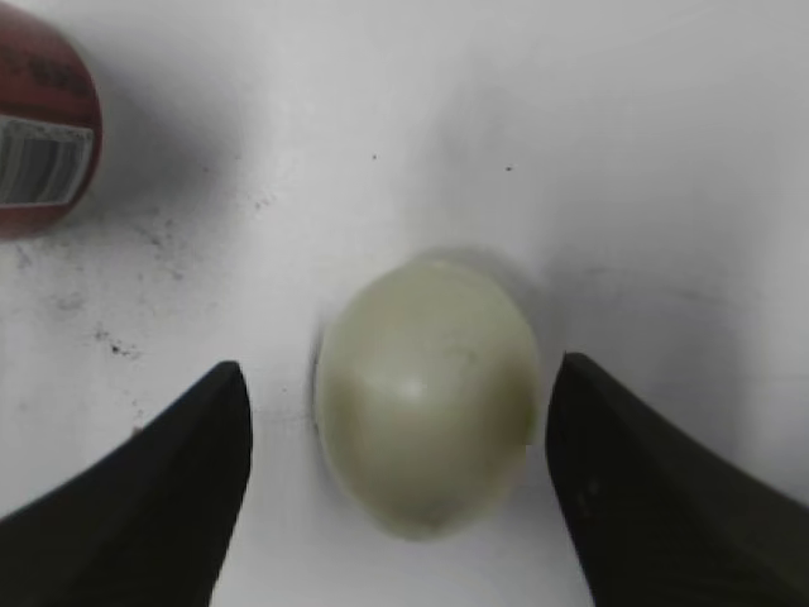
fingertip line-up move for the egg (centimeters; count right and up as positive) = +0.5, +0.5
